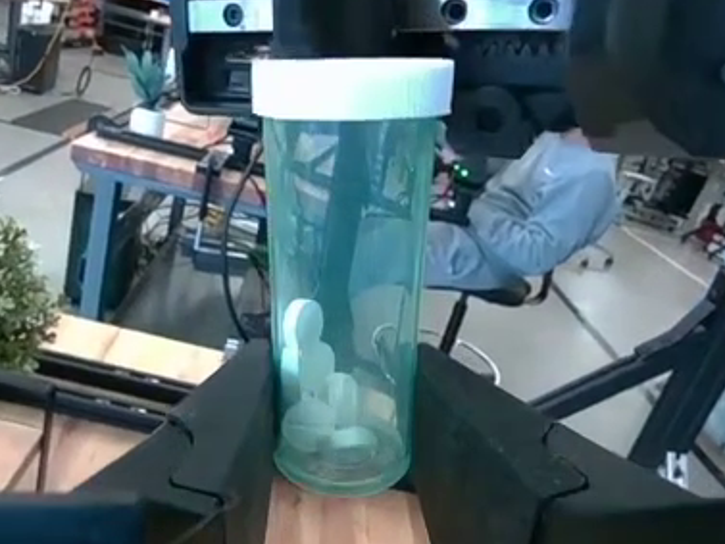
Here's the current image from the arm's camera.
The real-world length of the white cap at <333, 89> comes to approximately 2.7 centimeters.
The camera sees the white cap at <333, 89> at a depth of 7.9 centimeters.
